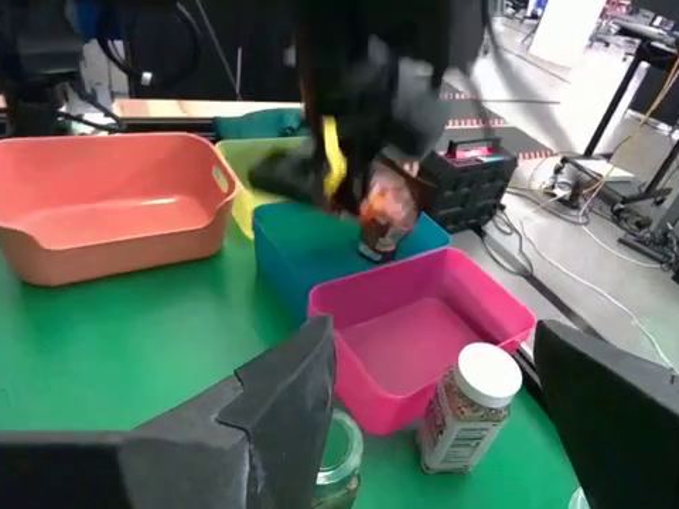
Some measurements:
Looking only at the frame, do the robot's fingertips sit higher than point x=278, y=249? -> No.
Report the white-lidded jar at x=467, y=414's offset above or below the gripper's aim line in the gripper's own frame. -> Down: 6.0 inches.
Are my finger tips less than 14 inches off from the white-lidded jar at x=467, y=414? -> Yes.
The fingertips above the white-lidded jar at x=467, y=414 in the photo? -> Yes.
